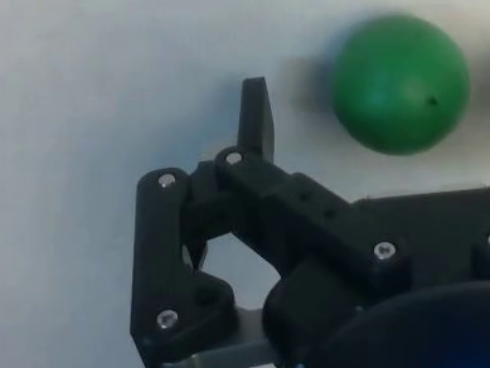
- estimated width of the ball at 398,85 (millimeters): 43
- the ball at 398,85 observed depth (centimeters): 22
